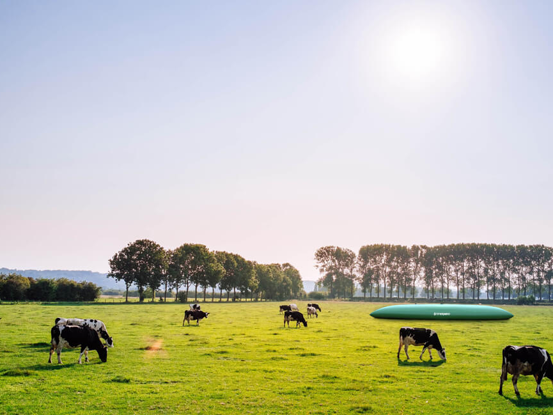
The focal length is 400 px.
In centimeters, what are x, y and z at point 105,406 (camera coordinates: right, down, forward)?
(-573, 670, 1347)

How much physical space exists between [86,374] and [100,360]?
10.1 ft

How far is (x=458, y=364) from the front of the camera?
2084cm

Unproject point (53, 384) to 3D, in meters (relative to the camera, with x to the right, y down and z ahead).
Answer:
(-8.86, 7.06, 15.95)

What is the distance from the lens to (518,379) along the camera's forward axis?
58.6 feet

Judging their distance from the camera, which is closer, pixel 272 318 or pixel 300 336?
pixel 300 336

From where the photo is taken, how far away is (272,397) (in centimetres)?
1461

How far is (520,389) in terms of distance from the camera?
52.6 ft

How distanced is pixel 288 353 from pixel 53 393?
12.3 m

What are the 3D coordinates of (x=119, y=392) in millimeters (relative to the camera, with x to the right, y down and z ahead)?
(-5856, 6935, 14937)

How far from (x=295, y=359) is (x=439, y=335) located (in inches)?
647

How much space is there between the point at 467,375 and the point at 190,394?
41.1 ft

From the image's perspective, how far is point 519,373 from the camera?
1494cm

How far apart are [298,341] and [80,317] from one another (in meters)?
29.3

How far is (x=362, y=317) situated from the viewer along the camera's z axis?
171ft

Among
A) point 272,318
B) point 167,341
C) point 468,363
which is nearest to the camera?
point 468,363

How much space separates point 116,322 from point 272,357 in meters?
24.3

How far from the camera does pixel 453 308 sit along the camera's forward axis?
776 inches

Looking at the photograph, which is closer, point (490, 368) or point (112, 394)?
point (112, 394)

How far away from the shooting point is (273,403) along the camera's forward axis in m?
13.9

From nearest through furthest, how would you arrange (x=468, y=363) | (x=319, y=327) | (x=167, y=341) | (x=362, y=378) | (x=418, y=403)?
(x=418, y=403)
(x=362, y=378)
(x=468, y=363)
(x=167, y=341)
(x=319, y=327)

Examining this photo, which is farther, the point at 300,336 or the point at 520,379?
the point at 300,336

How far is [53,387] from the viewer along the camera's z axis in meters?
15.5
